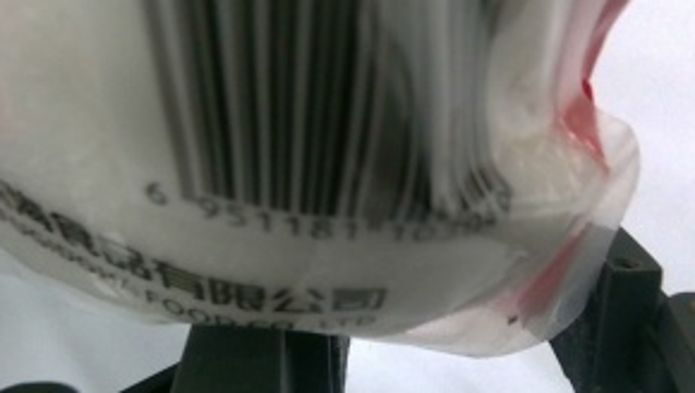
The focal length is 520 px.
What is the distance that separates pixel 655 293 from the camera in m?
0.069

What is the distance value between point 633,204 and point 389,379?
10.7 centimetres

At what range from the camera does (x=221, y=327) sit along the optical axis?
2.78 inches

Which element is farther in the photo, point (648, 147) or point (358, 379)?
point (648, 147)

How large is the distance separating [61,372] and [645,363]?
210mm

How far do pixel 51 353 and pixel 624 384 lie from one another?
21.5cm

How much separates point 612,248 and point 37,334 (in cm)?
23.0

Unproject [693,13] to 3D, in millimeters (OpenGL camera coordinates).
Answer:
(168, 89, -236)

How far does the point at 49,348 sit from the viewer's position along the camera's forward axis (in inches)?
8.63

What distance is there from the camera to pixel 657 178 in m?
0.184

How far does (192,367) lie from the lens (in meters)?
0.063

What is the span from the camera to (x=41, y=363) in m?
0.215

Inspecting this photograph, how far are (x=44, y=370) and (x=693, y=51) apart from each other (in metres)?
0.304

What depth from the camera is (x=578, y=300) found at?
0.247 feet

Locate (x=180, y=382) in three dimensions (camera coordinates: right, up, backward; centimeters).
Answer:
(-1.8, -2.1, -6.0)

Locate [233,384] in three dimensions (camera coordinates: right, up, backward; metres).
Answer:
(-0.013, -0.021, -0.060)

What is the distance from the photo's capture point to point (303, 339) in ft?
0.242

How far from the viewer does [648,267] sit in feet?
0.225
